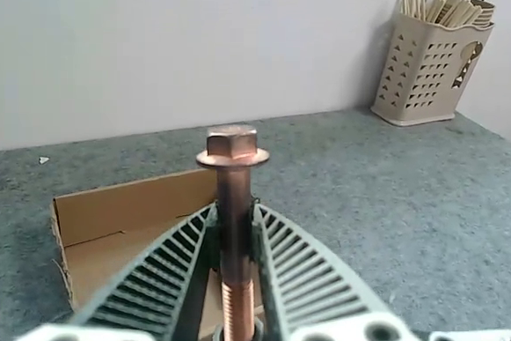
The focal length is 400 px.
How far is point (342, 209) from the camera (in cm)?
42.8
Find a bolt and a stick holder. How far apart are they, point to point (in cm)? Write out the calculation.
Bolt: pixel (233, 156), depth: about 11.3 cm
Stick holder: pixel (428, 59), depth: about 57.7 cm
Gap in the image plane: about 30.4 cm
Depth gap = 57.7 - 11.3 = 46.4 cm
Distance = sqrt(gap in the image plane^2 + depth gap^2) = sqrt(30.4^2 + 46.4^2) = 55.5 cm
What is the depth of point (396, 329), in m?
0.075
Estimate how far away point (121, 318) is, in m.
0.083
